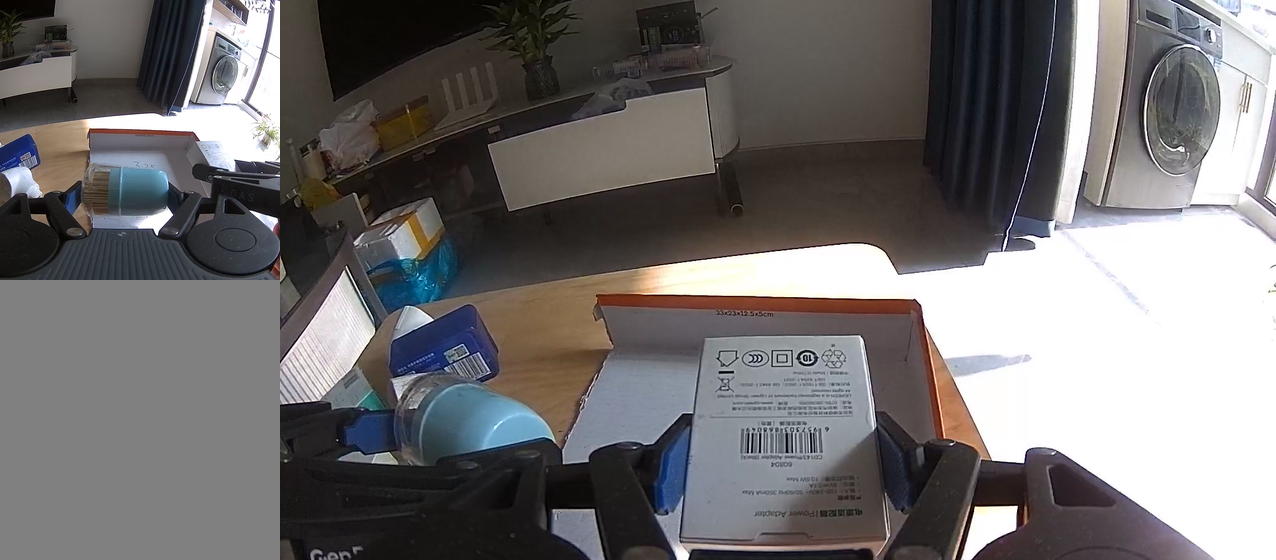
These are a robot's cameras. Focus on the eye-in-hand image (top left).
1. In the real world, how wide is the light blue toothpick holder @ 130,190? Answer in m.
0.04
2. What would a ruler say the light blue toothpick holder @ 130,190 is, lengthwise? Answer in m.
0.07
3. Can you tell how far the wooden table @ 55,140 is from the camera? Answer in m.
0.34
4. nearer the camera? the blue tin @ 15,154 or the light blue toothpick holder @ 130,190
light blue toothpick holder
